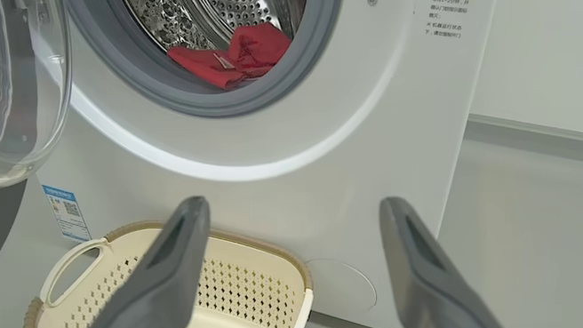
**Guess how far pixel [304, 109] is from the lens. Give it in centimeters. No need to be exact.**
about 43 centimeters

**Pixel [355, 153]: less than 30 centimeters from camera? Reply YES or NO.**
NO

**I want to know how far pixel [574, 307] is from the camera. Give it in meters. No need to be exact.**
about 0.62 meters

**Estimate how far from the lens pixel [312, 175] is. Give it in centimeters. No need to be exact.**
about 45 centimeters

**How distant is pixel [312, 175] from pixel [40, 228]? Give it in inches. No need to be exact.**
about 21 inches

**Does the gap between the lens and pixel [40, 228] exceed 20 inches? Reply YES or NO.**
YES

